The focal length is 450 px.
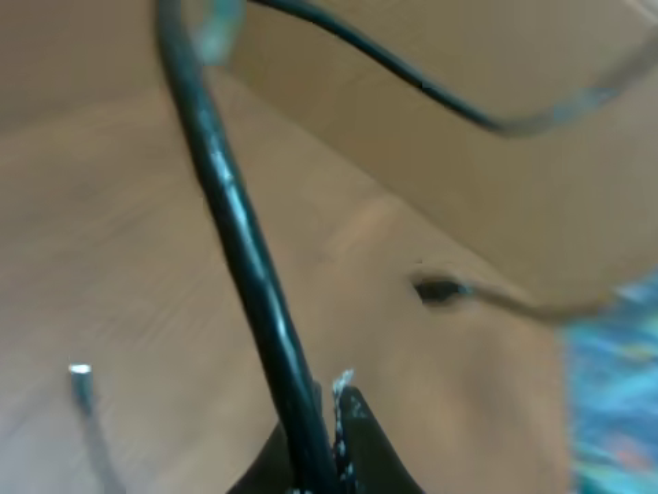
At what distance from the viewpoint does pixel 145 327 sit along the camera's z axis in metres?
0.425

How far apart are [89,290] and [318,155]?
0.454m

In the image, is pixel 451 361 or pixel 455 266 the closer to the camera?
pixel 451 361

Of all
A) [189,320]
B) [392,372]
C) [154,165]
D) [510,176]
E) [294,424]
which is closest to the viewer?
[294,424]

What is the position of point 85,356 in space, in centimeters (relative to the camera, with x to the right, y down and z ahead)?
(-20.8, 9.3, 38.2)

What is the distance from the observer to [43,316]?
1.270 feet

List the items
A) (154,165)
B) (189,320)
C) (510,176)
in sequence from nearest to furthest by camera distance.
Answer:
(189,320), (154,165), (510,176)

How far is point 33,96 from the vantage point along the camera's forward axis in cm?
50.4

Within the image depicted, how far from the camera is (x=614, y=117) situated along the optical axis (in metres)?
0.632

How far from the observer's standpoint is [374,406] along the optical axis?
0.487 metres

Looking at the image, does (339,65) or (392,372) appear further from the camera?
(339,65)

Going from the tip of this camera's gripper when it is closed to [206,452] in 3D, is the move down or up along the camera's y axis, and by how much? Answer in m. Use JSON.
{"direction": "down", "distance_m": 0.140}

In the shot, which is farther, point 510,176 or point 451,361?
point 510,176

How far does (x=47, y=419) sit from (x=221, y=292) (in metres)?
0.197

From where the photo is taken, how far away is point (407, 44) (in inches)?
27.12

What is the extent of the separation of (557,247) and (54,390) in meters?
0.744

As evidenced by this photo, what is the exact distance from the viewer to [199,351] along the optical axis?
434mm

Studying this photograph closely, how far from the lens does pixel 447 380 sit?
566 mm

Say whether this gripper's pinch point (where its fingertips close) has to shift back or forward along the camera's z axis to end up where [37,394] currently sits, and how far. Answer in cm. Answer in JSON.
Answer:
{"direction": "forward", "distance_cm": 25.2}

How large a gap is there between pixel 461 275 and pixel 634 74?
0.373 metres

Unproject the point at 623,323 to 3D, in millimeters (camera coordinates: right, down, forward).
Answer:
(527, 136, 784)

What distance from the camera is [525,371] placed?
0.653 m

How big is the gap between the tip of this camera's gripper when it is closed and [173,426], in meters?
0.335

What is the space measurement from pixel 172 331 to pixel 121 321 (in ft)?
0.152

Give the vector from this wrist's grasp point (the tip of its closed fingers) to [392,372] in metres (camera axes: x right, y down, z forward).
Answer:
(0.076, 0.116, 0.436)

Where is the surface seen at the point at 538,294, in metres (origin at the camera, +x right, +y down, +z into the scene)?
(0.388, 0.088, 0.818)

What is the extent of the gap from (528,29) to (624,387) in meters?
0.691
